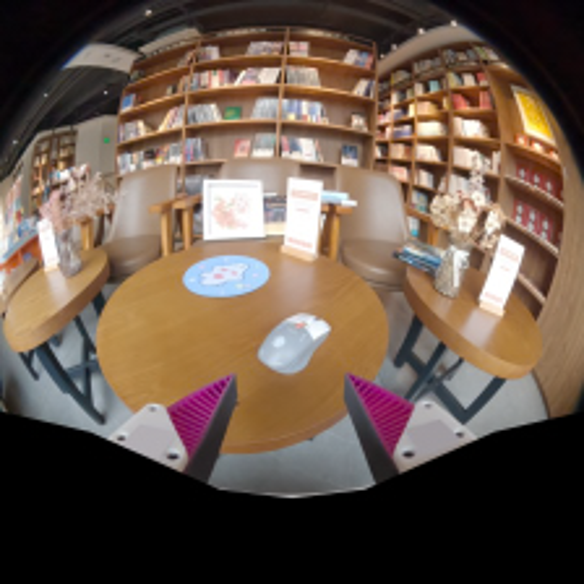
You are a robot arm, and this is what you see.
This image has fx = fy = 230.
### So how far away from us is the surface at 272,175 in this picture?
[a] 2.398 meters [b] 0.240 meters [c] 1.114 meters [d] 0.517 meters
c

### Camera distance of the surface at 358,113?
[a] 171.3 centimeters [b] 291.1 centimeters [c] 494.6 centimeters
a

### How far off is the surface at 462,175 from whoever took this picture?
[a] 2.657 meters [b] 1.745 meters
b

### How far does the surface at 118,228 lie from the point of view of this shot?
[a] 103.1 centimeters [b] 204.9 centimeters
a

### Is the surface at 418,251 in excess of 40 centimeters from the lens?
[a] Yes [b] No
a

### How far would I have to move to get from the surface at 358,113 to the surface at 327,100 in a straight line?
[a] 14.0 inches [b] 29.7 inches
a

